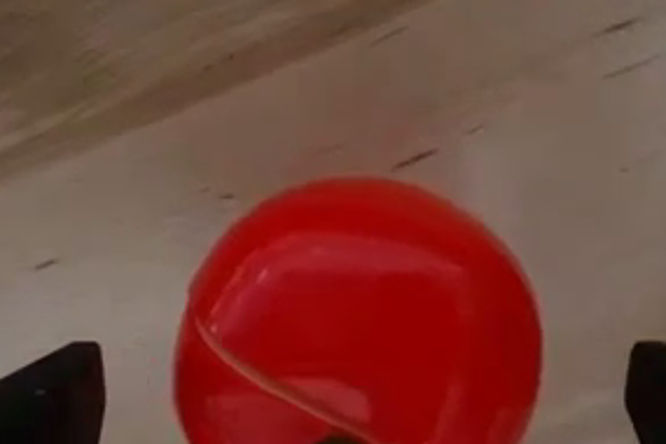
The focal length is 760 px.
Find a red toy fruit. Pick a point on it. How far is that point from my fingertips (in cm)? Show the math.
Where the fingertips would meet: pixel (372, 385), depth ≈ 11.0 cm
Red toy fruit: pixel (361, 337), depth ≈ 10.0 cm
Ahead = object depth - fingertip depth = 10.0 - 11.0 = -1.0 cm
Right of the fingertips ≈ -0.2 cm
Down from the fingertips ≈ -0.8 cm
Total distance = sqrt(ahead^2 + right^2 + down^2) = sqrt((-1.0)^2 + (-0.2)^2 + (-0.8)^2) = 1.3 cm
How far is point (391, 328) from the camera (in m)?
0.100
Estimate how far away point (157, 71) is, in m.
0.143
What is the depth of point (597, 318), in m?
0.152
